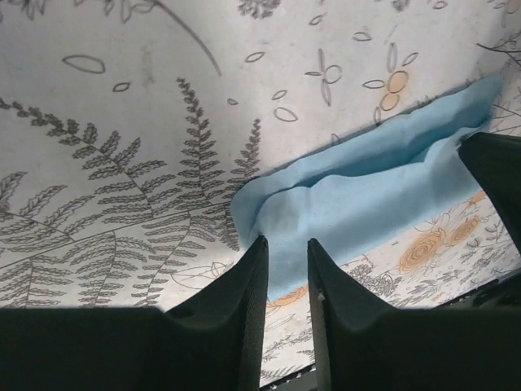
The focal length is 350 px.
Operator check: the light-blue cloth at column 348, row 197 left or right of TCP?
Confirmed: right.
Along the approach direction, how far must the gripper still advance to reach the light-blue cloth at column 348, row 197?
Roughly 23 mm ahead of the tips.
